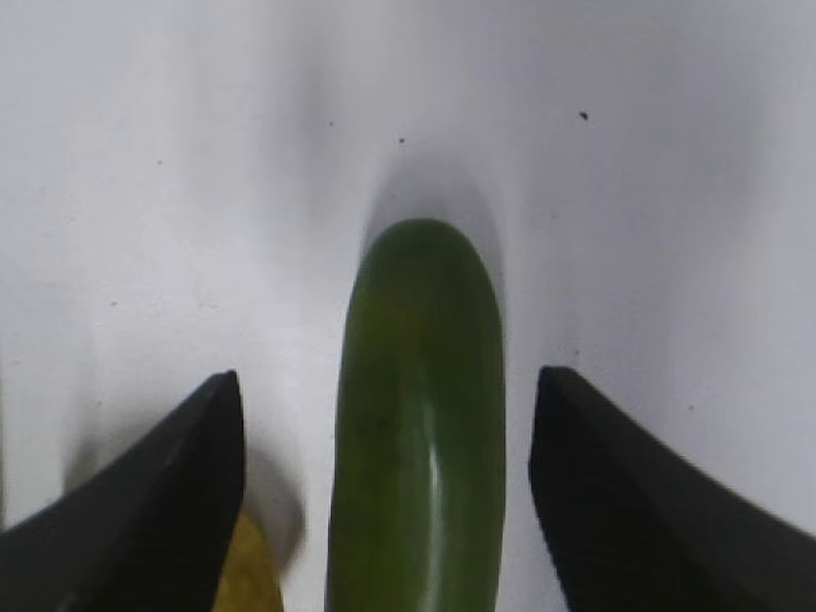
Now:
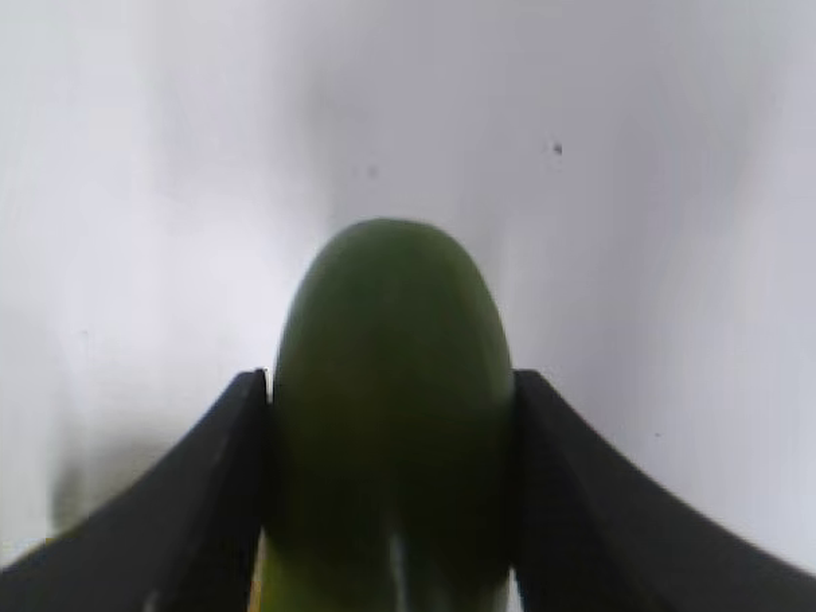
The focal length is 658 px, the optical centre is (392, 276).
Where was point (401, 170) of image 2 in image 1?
[422, 144]
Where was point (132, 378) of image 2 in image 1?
[167, 355]
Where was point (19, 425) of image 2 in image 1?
[60, 404]
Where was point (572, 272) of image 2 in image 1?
[591, 241]
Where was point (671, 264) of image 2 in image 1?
[689, 231]
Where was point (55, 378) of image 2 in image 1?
[95, 356]
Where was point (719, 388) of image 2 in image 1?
[743, 356]
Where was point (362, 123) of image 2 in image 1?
[385, 99]
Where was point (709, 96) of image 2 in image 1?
[719, 63]
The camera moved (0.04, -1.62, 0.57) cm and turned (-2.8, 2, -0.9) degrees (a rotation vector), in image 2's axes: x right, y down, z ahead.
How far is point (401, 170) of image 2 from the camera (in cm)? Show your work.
Same point in image 1: (422, 144)
Lens distortion: small
Without the rotation = (422, 144) rotated by (2.8, -2, 0.9) degrees = (402, 111)
Parallax in y = 111 - 170 = -59 px
Pixels from centre = 111 - 276 = -165 px
Depth = (focal length × move down - pixels from centre × move ahead) / parallax = (658 × (-1.62) - (-165) × 0.57) / (-59) = (-1065.96 - (-94.05)) / (-59) = -971.91 / (-59) = 16.5 cm
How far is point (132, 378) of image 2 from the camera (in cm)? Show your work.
Same point in image 1: (167, 355)
Lens distortion: small
Without the rotation = (167, 355) rotated by (2.8, -2, 0.9) degrees = (141, 320)
Parallax in y = 320 - 378 = -58 px
Pixels from centre = 320 - 276 = 44 px
Depth = (focal length × move down - pixels from centre × move ahead) / parallax = (658 × (-1.62) - 44 × 0.57) / (-58) = (-1065.96 - 25.08) / (-58) = -1091.04 / (-58) = 18.8 cm
